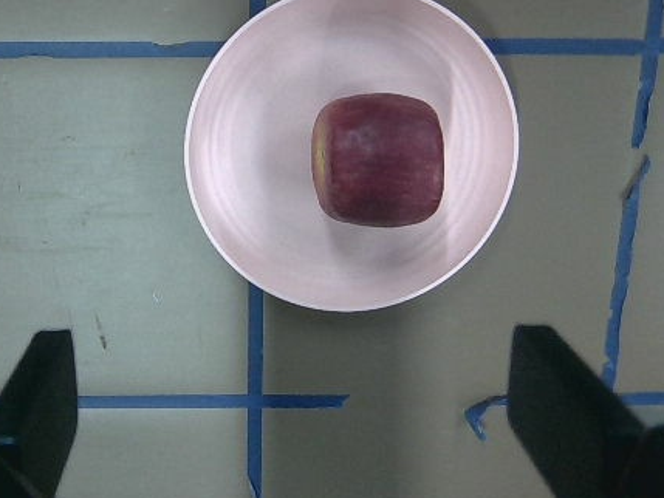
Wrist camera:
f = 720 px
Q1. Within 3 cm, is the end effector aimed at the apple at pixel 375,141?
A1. No.

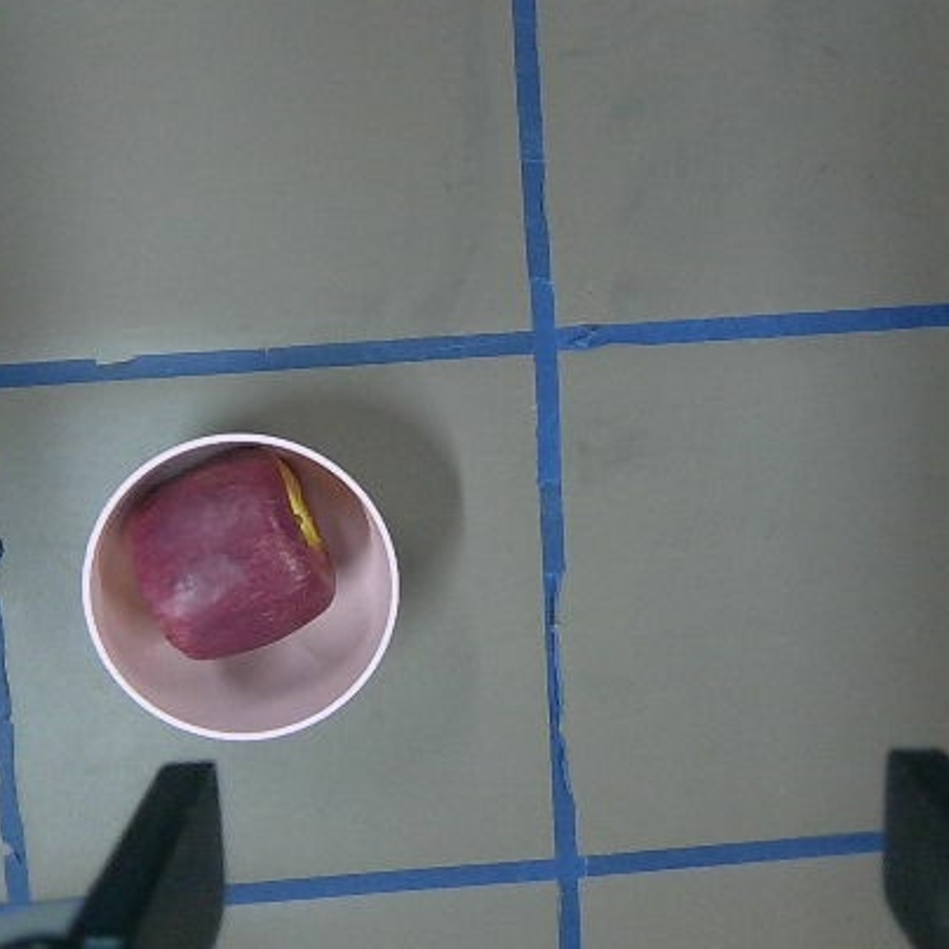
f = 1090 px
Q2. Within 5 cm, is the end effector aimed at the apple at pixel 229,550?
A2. No.

